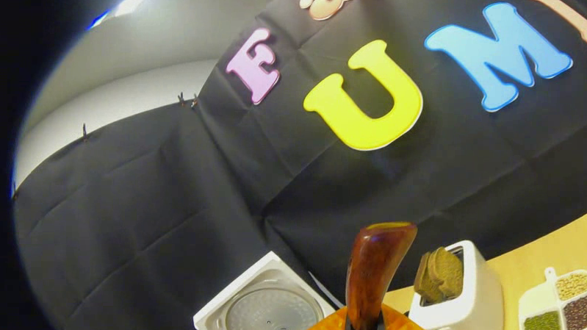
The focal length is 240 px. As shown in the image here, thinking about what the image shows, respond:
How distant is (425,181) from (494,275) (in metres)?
0.358

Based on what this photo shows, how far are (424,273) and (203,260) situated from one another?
841mm

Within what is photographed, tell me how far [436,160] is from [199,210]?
994 millimetres

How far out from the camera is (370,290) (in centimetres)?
8.6

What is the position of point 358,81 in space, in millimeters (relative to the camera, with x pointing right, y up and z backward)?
(170, 283, -640)

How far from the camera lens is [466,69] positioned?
0.457 meters

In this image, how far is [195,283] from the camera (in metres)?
0.773

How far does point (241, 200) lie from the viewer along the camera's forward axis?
1142 mm

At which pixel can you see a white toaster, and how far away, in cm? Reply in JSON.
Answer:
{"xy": [470, 309], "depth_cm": 20.4}

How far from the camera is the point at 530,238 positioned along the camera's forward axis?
1.312 ft

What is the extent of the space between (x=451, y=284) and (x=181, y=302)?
0.887m

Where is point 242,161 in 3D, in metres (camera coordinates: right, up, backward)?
(-0.234, 0.025, -1.065)

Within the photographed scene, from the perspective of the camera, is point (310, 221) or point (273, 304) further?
point (310, 221)

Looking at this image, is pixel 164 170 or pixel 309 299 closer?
pixel 309 299

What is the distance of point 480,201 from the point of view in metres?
0.502

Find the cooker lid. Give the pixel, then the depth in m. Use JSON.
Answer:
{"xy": [261, 321], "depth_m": 0.379}

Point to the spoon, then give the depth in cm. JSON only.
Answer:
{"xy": [376, 262], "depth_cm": 8.3}

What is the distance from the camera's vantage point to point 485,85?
436mm

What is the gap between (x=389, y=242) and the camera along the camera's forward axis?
0.082 metres

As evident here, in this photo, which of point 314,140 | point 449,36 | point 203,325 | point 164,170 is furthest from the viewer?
point 164,170
